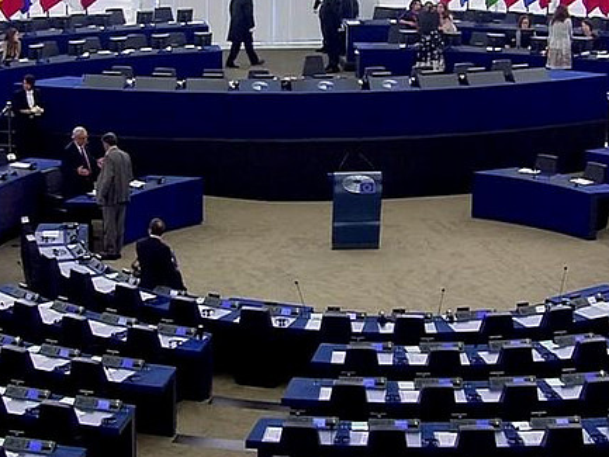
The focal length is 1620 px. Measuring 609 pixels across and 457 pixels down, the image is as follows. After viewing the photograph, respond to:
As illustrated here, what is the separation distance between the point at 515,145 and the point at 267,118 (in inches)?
162

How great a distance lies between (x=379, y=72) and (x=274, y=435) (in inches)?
613

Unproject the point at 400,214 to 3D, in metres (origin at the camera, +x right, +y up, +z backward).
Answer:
(1.46, 0.21, -24.85)

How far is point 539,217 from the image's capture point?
78.0 feet

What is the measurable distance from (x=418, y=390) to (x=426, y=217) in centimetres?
1021

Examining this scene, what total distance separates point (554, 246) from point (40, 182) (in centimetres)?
739

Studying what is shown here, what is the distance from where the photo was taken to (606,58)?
95.2 ft

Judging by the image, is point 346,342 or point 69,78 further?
point 69,78

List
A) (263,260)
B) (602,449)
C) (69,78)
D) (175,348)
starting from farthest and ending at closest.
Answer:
1. (69,78)
2. (263,260)
3. (175,348)
4. (602,449)

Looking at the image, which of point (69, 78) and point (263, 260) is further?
point (69, 78)

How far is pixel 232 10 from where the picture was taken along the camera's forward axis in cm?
3313

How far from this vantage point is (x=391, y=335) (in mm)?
16741

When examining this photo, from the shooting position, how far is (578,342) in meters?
15.9

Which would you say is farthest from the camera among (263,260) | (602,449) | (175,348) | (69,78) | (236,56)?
(236,56)

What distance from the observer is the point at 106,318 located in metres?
16.8

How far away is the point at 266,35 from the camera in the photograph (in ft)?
122

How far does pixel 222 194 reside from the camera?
25.7 m

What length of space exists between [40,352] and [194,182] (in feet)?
27.5

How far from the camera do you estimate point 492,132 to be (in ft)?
85.8

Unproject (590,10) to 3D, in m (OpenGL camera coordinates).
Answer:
(5.58, 4.27, -32.15)

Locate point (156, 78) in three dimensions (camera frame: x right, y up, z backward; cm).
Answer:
(-237, 242, -2600)

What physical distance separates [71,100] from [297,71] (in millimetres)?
8993

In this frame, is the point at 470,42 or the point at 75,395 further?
the point at 470,42
